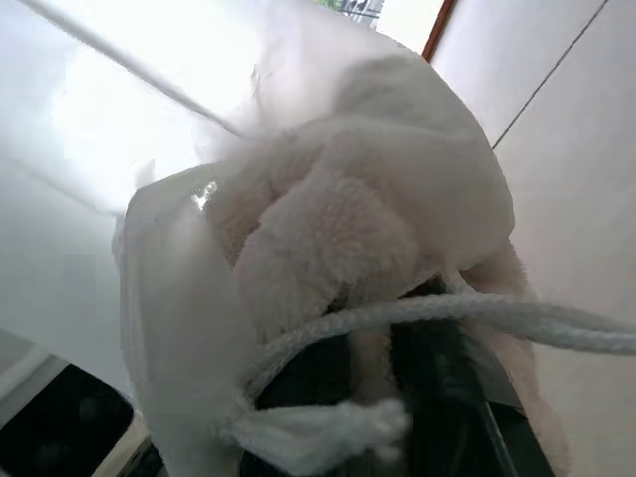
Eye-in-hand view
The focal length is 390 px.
how far away is point x=229, y=354 from the camera in this shot Answer: The camera is 0.063 m from point x=229, y=354.
how far away is point x=350, y=359 from the camera in this shot Answer: The camera is 0.060 m from point x=350, y=359.
how far away is point x=245, y=255 from the camera in this shot Answer: The camera is 0.068 m from point x=245, y=255.
how far away is point x=229, y=397 from the camera in this shot Answer: The camera is 0.061 m from point x=229, y=397.
how far away is point x=424, y=230 from the camera in this shot Answer: The camera is 0.072 m from point x=424, y=230.
how far away is point x=317, y=238 from the camera in this shot Answer: The camera is 0.061 m from point x=317, y=238.
I want to know how far point x=351, y=261 is from the camera. Answer: About 0.061 m.
